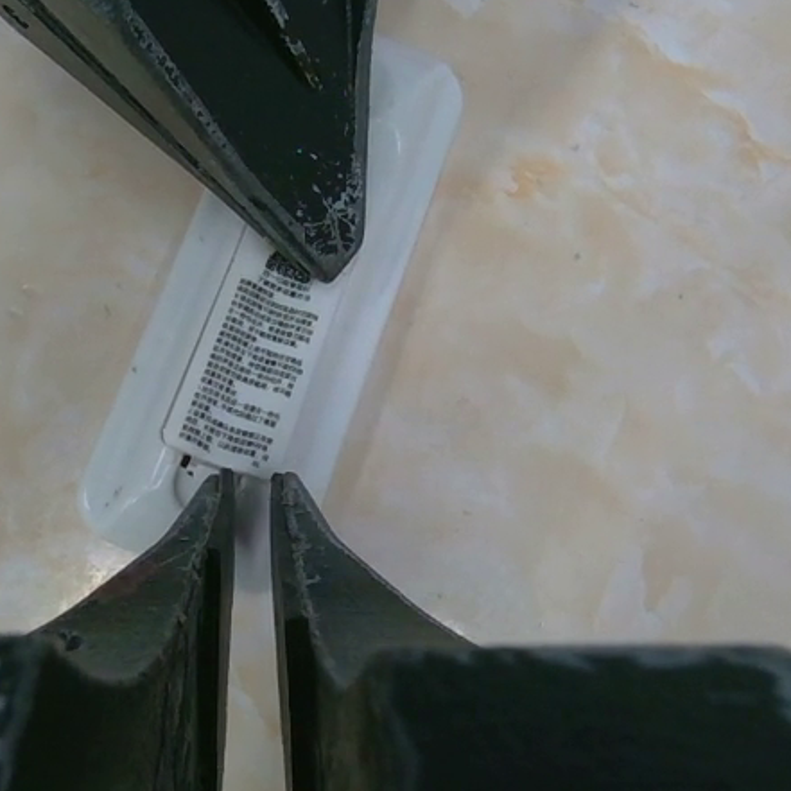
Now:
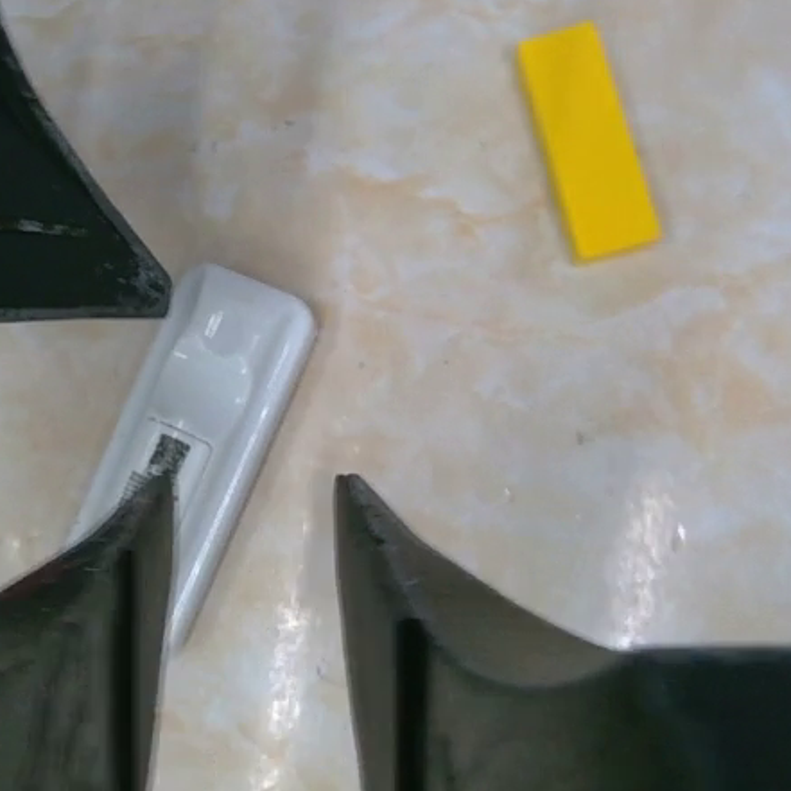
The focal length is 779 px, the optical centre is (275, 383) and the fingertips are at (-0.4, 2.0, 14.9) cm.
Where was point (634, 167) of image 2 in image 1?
out of view
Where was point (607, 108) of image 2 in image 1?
out of view
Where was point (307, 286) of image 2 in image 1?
[537, 129]
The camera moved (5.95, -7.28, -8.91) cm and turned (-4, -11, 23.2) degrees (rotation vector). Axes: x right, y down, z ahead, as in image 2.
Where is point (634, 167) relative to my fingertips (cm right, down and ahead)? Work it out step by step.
Same point in image 1: out of view, so can't triangulate
Estimated depth ~ 24.1 cm
Right of the camera = (x - centre x) * depth / focal length = (634 - 275) * 24.1 / 779 = 11.1 cm
Down from the camera = (y - centre y) * depth / focal length = (167 - 383) * 24.1 / 779 = -6.7 cm
From the fingertips = (right, down, depth) - fingertips = (11.1, -6.7, 24.1) - (-0.4, 2.0, 14.9) = (11.5, -8.7, 9.2) cm
Is that point where the fingertips would close? no
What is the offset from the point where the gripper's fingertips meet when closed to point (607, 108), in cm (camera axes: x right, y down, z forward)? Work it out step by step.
Same point in image 1: out of view, so can't triangulate
Estimated depth ~ 24.4 cm
Right of the camera = (x - centre x) * depth / focal length = (607 - 275) * 24.4 / 779 = 10.4 cm
Down from the camera = (y - centre y) * depth / focal length = (108 - 383) * 24.4 / 779 = -8.6 cm
From the fingertips = (right, down, depth) - fingertips = (10.4, -8.6, 24.4) - (-0.4, 2.0, 14.9) = (10.8, -10.6, 9.5) cm
Is that point where the fingertips would close? no
